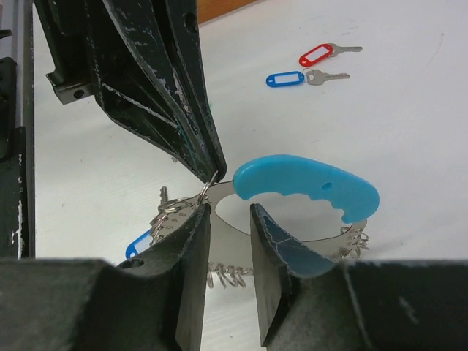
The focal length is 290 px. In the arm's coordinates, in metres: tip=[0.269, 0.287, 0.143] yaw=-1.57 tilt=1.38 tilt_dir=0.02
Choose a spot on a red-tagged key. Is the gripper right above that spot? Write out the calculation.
Red-tagged key: at (316, 54)
Where the gripper would land: (244, 261)
Error right in the picture ≈ 0.100 m
Error up in the picture ≈ 0.262 m
Picture right, in the arm's axes = (cos(yaw), sin(yaw)) = (cos(-1.57), sin(-1.57)) = (0.001, -1.000)
Picture up, in the arm's axes = (-sin(yaw), cos(yaw)) = (1.000, 0.001)
Move = error right · picture right + error up · picture up = 0.100 · (0.001, -1.000) + 0.262 · (1.000, 0.001) = (0.262, -0.100) m
New position = tip + move = (0.269, 0.287) + (0.262, -0.100) = (0.531, 0.187) m
Distance to move = √(0.262² + (-0.100)²) = 0.280 m
Lined up (within 0.02 m)? 0.280 ≥ 0.02, so no
